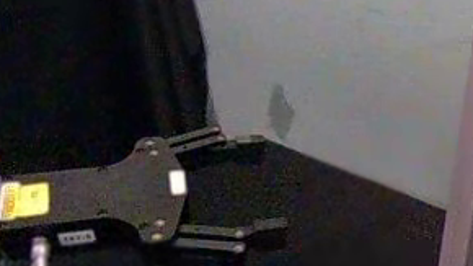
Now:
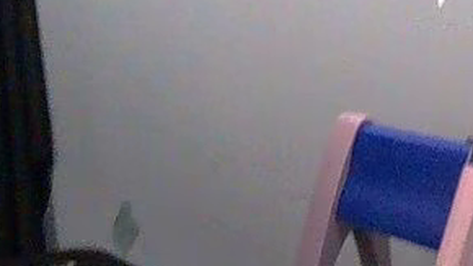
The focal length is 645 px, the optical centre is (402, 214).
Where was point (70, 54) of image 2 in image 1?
out of view
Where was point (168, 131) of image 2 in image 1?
out of view
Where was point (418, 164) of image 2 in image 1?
out of view
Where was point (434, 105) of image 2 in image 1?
out of view
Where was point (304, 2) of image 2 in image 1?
out of view
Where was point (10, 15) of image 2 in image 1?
out of view
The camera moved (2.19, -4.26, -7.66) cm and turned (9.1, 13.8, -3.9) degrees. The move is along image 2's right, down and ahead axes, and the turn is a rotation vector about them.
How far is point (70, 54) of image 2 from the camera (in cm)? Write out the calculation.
Same point in image 1: out of view, so can't triangulate
Estimated depth ≈ 88.7 cm
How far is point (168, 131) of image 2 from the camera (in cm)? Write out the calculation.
Same point in image 1: out of view, so can't triangulate
Estimated depth ≈ 77.7 cm
